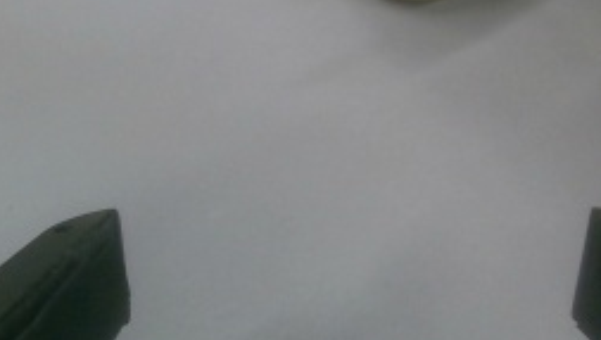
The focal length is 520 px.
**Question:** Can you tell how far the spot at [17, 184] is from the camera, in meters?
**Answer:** 0.161

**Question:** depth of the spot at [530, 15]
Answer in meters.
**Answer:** 0.247

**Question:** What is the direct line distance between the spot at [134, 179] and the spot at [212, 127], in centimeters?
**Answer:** 3.4

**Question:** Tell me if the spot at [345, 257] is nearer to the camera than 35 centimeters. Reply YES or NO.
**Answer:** YES

